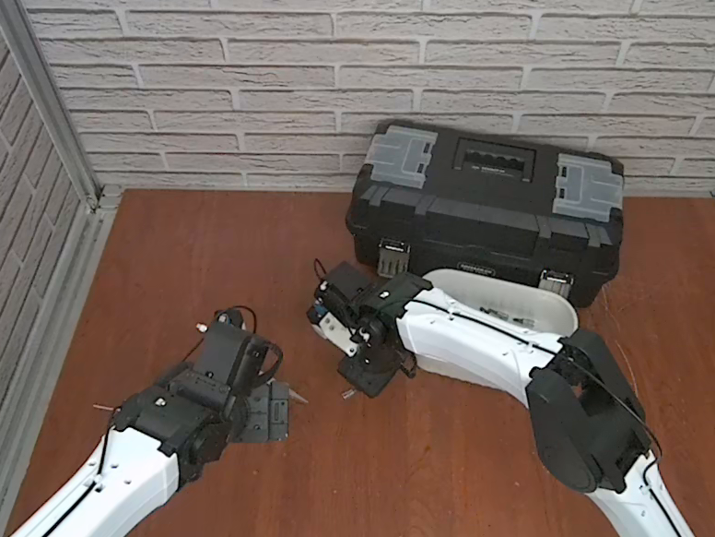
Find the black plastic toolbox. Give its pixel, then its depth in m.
(426, 198), 0.978 m
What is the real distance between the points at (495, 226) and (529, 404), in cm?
41.9
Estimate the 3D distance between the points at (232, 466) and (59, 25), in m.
0.703
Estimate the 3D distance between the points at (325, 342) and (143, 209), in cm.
50.8
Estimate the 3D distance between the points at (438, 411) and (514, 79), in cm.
54.1
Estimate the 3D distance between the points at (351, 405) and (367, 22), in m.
0.569
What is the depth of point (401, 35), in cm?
102.0
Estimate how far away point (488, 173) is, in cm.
101.5
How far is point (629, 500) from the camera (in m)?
0.612
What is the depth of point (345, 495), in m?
0.882
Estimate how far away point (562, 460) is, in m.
0.602
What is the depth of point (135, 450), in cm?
54.0
